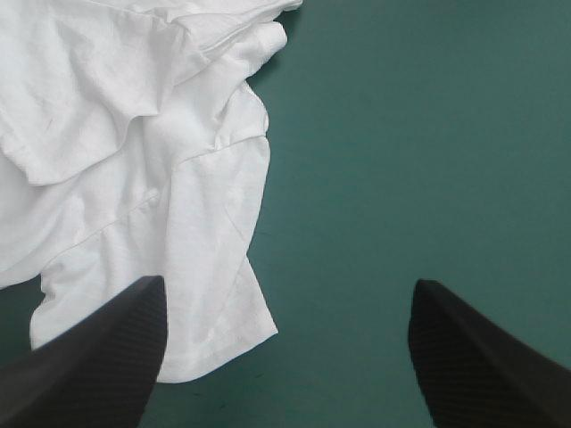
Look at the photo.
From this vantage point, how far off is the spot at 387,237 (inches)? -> Roughly 14.5in
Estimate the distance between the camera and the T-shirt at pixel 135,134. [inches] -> Roughly 14.1in
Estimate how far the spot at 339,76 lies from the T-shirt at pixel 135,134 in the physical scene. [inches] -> Roughly 7.4in
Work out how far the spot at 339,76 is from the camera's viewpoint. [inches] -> Roughly 16.1in
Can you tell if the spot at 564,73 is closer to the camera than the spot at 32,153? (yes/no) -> No
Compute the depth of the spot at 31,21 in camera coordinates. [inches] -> Roughly 14.7in
